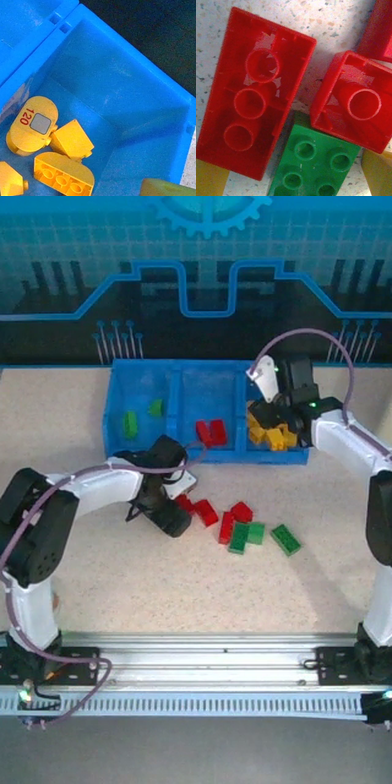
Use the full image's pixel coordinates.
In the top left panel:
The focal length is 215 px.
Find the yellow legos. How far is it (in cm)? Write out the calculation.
Location: (63, 176)
Edge pixels: (34, 157), (91, 190)
Apparent span = √((91 - 34)² + (190 - 157)²) = 66 px
Physical span ≈ 6.3 cm
Depth = focal length · physical span / apparent span = 215 · 6.3 / 66 = 20.5 cm
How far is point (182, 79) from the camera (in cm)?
34.2
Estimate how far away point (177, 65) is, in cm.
32.8
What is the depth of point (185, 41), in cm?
29.4
